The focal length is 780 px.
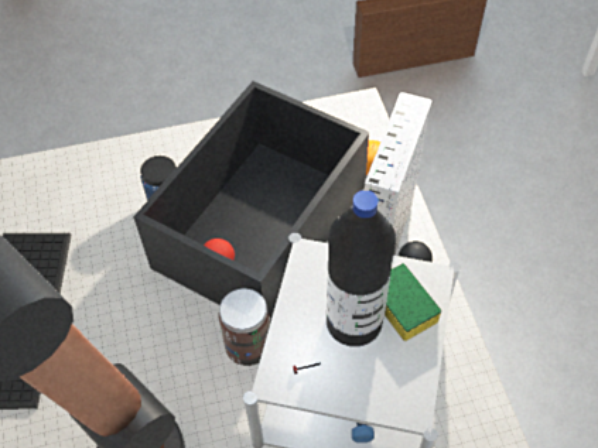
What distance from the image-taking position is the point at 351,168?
145.4 cm

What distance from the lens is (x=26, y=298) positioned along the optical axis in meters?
0.739

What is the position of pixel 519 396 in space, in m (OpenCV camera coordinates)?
(0.640, 0.500, 2.221)

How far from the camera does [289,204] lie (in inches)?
61.86

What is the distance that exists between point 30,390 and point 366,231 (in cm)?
71.4

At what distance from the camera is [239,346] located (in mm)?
1304

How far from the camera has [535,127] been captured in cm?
281.7

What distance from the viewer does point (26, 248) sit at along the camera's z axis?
1.502 m

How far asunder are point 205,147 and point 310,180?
25.3 centimetres

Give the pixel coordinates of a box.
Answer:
(399, 161)

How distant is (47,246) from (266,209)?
42.5 centimetres

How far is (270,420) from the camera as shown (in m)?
1.300

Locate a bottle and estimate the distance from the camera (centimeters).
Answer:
(358,272), 99.6 centimeters

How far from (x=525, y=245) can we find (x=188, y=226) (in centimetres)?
137.8

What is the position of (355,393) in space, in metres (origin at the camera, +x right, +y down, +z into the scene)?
(0.083, 0.248, 1.128)

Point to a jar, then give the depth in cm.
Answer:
[243, 325], 126.2 cm

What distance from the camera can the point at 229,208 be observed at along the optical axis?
1.567 meters

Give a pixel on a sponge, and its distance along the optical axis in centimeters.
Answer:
(409,304), 116.9 centimeters
